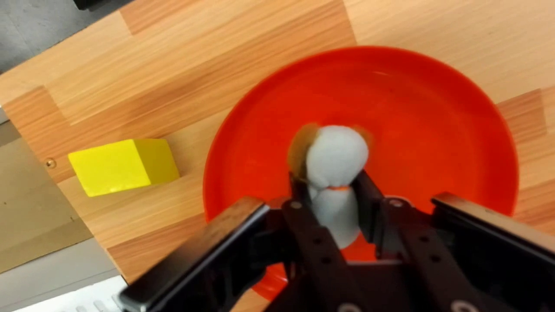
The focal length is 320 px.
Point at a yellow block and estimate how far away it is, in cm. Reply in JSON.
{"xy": [113, 169], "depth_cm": 18.0}
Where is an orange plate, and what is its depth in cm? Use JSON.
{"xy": [437, 130], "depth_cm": 19.0}
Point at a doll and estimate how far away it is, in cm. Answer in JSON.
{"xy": [337, 157], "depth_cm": 15.5}
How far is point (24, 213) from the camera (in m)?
0.356
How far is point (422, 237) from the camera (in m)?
0.097
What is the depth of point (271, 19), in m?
0.182
